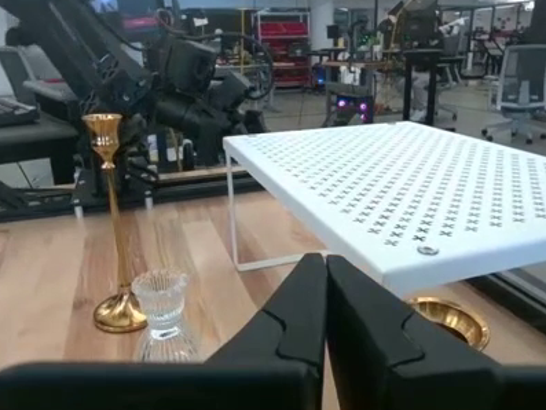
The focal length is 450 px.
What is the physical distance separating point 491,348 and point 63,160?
3.223ft

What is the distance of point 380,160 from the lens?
0.36 m

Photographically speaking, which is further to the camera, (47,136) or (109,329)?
(47,136)

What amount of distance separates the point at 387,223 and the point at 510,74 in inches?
195.51

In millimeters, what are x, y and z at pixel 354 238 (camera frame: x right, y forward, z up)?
(40, 217, -16)

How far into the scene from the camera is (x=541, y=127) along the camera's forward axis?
180.35 inches

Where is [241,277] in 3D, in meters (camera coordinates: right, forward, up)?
(-0.034, 0.495, -0.079)

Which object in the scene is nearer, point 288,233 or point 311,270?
point 311,270

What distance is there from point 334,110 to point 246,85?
3355 millimetres

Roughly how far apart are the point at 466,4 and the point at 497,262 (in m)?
5.28

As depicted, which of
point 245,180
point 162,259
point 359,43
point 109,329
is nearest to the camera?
point 109,329

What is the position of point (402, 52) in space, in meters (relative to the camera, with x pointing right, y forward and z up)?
(1.177, 4.007, 1.381)

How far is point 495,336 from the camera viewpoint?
39.4 centimetres

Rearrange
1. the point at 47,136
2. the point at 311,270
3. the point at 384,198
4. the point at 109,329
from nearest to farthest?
the point at 311,270 → the point at 384,198 → the point at 109,329 → the point at 47,136

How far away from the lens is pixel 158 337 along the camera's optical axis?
31.1cm

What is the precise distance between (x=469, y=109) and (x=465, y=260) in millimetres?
5099

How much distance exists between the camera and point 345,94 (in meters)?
3.87

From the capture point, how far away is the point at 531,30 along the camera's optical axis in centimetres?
484.4

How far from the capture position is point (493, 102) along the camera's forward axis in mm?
4595

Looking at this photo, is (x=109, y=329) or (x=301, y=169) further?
(x=109, y=329)

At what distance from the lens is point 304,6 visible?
4.37 meters

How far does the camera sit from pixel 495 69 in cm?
466.0

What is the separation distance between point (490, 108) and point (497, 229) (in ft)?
16.81
